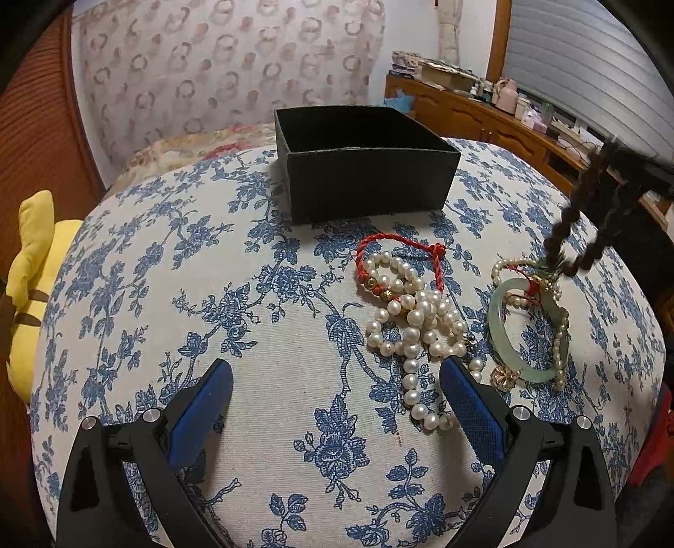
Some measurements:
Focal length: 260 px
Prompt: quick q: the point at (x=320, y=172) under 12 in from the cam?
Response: yep

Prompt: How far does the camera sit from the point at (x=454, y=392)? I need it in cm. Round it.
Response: 9 cm

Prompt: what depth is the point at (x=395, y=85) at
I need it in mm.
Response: 1615 mm

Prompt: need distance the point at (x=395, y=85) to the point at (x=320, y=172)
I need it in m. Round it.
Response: 2.21 m

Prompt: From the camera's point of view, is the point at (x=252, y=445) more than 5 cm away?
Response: yep

